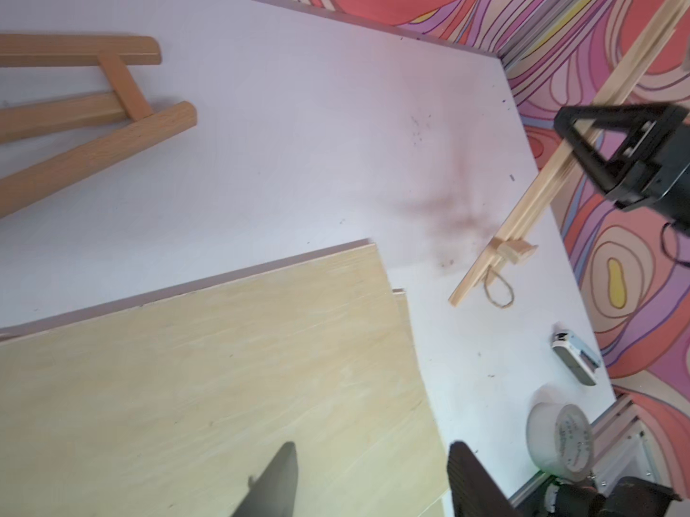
Estimate the left/right move needed to align the gripper with the large pale wooden board near 96,433. Answer in millimetres. Count right as positive.
-216
What's the remaining forward stroke to the large pale wooden board near 96,433? Answer in millimetres.
110
